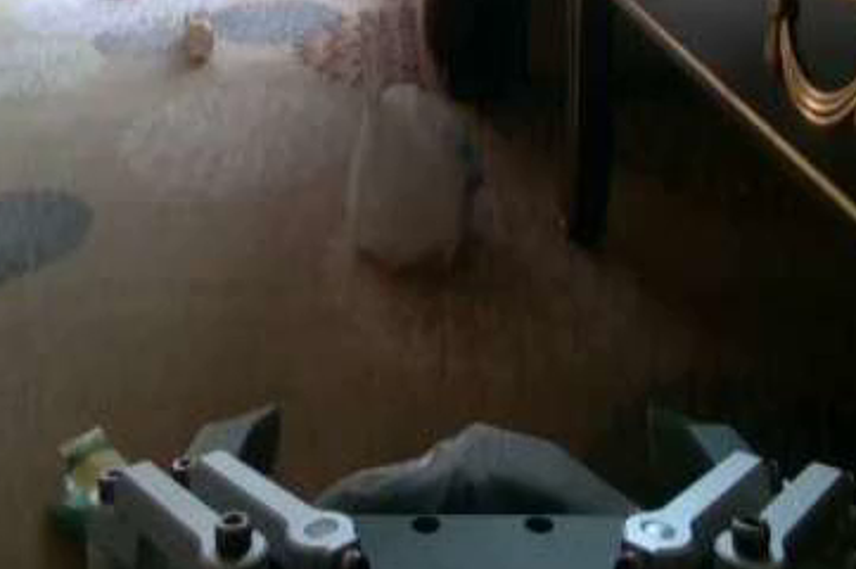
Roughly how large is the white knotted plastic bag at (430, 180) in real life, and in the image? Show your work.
True size ~ 17.3 cm
Edge pixels: (351, 168), (475, 188)
Apparent size = sqrt((475 - 351)**2 + (188 - 168)**2) = 126 px
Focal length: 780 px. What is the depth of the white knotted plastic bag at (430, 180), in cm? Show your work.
Distance = focal length * true size / apparent size = 780 * 17.3 / 126 = 107.1 cm
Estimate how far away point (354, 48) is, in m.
1.846
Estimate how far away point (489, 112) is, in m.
1.523
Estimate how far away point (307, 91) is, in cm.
160.9
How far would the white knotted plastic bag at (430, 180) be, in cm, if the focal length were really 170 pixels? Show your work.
Distance = focal length * true size / apparent size = 170 * 17.3 / 126 = 23.3 cm
